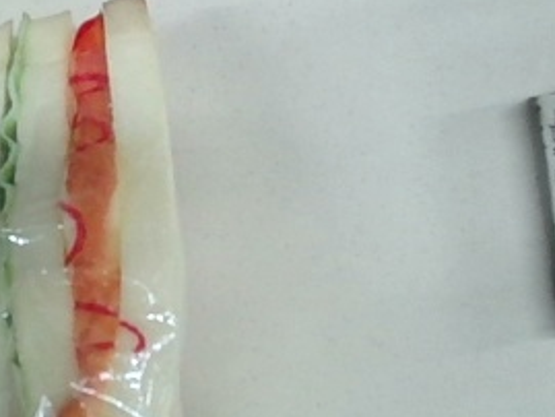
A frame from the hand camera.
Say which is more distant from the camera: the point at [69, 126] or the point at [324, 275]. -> the point at [324, 275]
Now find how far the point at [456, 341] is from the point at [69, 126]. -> 16.3 cm
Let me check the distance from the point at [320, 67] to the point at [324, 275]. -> 6.4 cm
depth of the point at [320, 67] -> 24.3 cm
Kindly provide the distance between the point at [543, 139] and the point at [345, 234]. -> 7.0 cm
